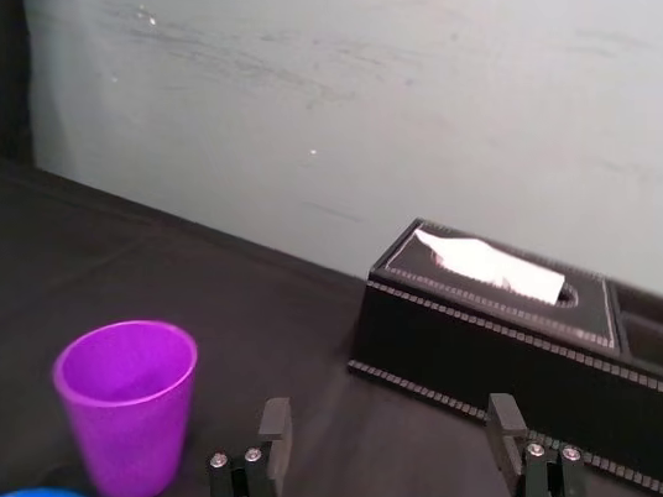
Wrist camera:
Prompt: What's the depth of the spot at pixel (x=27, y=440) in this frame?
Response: 11.5 inches.

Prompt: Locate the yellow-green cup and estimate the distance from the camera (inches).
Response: Not visible.

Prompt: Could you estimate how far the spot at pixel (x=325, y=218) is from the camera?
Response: 32.1 inches.

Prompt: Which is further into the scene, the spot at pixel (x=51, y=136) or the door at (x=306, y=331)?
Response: Door not visible.

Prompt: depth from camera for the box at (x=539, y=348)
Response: 12.2 inches.

